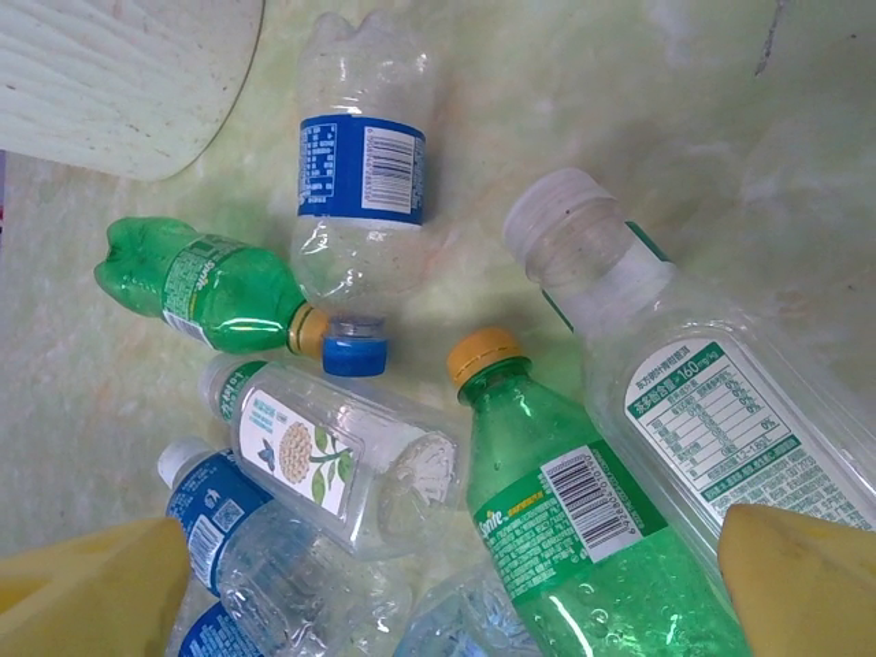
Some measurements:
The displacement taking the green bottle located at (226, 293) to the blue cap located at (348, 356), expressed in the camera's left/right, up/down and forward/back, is 67mm to the right, 31mm down and 29mm back.
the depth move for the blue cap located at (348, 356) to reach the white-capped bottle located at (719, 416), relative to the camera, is closer
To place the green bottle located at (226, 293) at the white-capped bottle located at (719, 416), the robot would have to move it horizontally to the right in the image.
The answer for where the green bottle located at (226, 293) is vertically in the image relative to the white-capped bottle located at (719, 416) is up.
